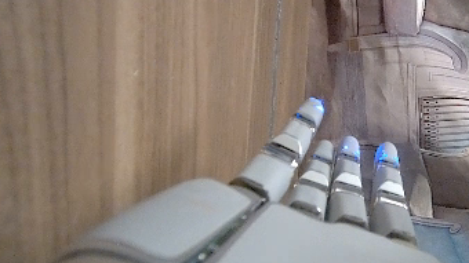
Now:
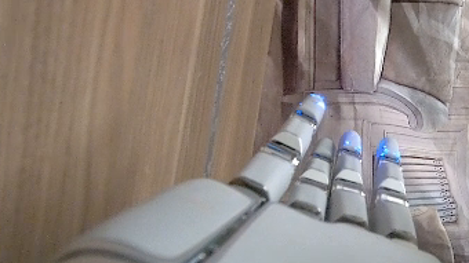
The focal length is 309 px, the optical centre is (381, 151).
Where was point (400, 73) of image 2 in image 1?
[443, 14]
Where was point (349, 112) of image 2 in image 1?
[394, 55]
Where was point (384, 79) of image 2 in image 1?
[426, 21]
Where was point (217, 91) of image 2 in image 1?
[275, 28]
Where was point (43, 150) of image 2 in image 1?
[166, 35]
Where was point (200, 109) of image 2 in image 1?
[264, 42]
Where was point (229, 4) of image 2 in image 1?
out of view
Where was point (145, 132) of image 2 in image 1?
[228, 48]
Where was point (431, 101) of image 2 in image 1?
out of view
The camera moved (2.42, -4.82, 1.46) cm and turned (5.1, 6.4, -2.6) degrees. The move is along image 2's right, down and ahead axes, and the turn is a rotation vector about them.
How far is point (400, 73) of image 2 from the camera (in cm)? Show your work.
Match in image 1: (443, 14)
Lens distortion: small, but non-square pixels can throw off triangulation
Estimated depth ≈ 66.6 cm
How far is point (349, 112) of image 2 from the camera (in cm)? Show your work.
Match in image 1: (394, 55)
Lens distortion: small, but non-square pixels can throw off triangulation
Estimated depth ≈ 59.2 cm
